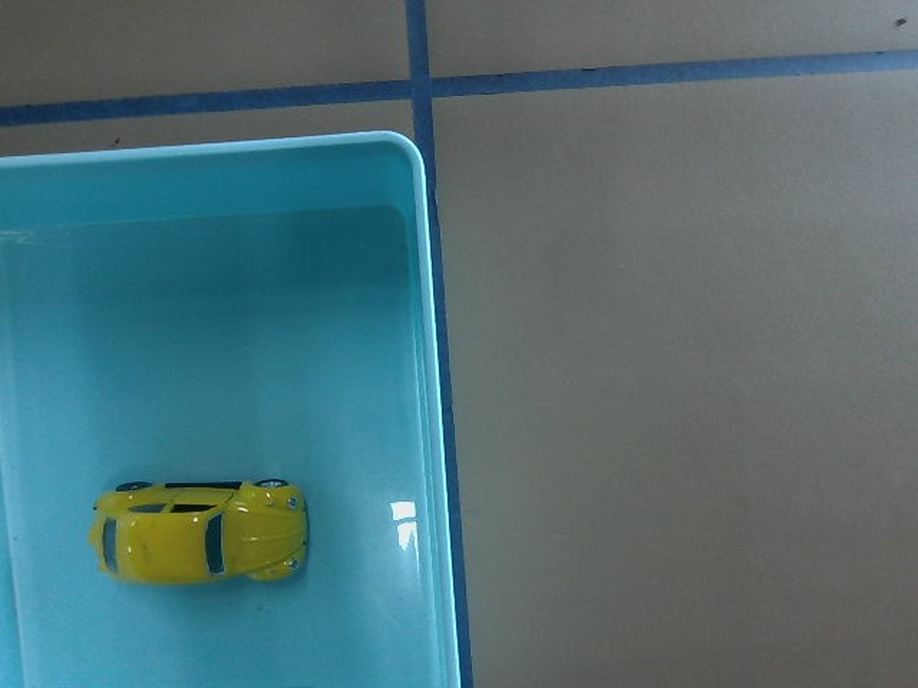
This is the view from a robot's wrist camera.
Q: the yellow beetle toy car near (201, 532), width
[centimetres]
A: Approximately 5.0 centimetres
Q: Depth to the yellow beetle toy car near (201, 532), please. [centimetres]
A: Approximately 31.4 centimetres
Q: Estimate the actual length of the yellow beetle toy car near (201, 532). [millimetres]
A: Approximately 104 millimetres
